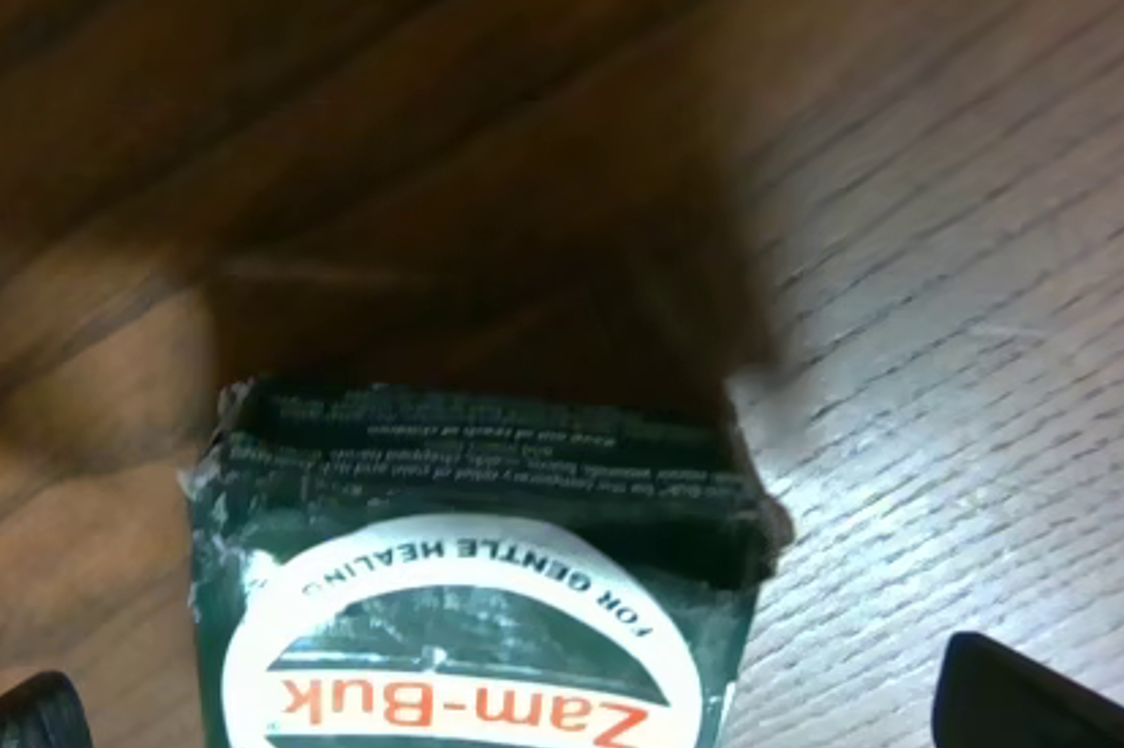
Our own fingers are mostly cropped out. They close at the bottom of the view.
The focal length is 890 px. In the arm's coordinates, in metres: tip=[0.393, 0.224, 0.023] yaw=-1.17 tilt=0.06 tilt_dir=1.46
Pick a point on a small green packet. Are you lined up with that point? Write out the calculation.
Small green packet: pixel (488, 561)
Going straight down, the gripper lands at: (492, 686)
Gap right in the picture ≈ 0.000 m
Gap up in the picture ≈ 0.017 m
Picture right, in the arm's axes = (cos(yaw), sin(yaw)) = (cos(-1.17), sin(-1.17)) = (0.390, -0.921)
Picture up, in the arm's axes = (-sin(yaw), cos(yaw)) = (0.921, 0.390)
Move = gap right × picture right + gap up × picture up = 0.000 × (0.390, -0.921) + 0.017 × (0.921, 0.390) = (0.016, 0.007) m
New position = tip + move = (0.393, 0.224) + (0.016, 0.007) = (0.409, 0.231) m
Length of the move = √(0.016² + 0.007²) = 0.017 m
Lined up (within 0.02 m)? 0.017 < 0.02, so yes
